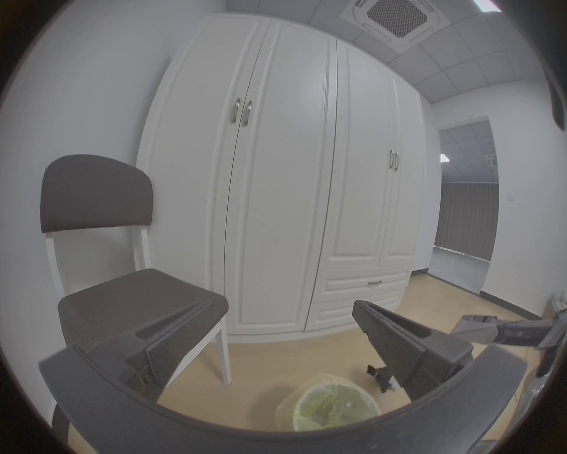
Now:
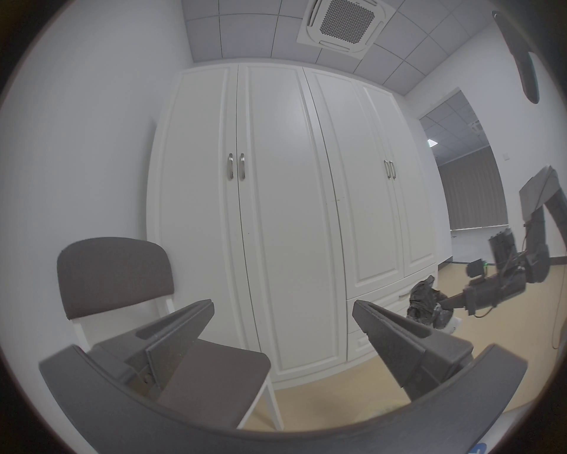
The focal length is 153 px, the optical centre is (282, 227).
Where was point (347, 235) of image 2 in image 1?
[333, 207]
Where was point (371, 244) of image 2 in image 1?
[354, 224]
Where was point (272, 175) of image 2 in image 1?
[275, 129]
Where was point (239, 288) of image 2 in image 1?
[215, 231]
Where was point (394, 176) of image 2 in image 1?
[396, 167]
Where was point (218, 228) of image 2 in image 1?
[208, 167]
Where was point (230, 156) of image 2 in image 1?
[238, 101]
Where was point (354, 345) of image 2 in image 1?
[315, 317]
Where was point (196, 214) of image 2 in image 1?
[190, 149]
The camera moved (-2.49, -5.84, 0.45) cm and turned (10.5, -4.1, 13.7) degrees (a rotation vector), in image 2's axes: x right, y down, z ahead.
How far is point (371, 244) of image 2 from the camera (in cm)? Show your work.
In image 1: (354, 224)
Lens distortion: too large to triangulate
Depth by eye ~ 65.7 cm
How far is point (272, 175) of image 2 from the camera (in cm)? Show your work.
In image 1: (275, 129)
Lens distortion: too large to triangulate
Depth by eye ~ 59.6 cm
